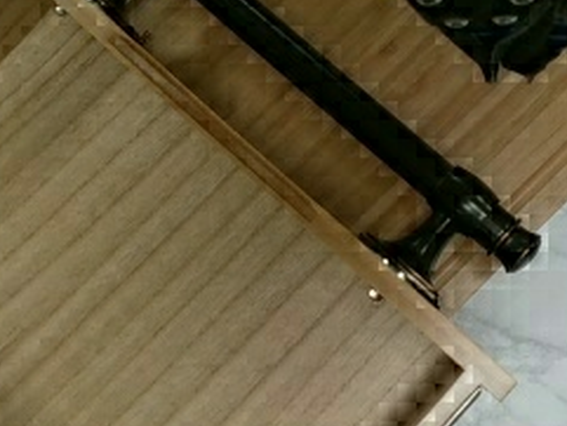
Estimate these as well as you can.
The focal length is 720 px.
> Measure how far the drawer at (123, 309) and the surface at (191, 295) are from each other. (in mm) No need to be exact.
Approx. 42mm
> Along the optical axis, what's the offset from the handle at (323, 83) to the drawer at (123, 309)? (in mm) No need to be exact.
Approx. 66mm
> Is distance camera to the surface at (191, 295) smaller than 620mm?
Yes
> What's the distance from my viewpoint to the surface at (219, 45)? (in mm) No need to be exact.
Approx. 463mm
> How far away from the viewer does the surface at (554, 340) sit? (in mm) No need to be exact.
Approx. 412mm
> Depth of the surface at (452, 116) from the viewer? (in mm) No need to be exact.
Approx. 424mm
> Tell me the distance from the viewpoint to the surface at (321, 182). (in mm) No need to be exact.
Approx. 437mm
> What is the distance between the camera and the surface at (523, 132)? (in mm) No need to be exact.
Approx. 414mm
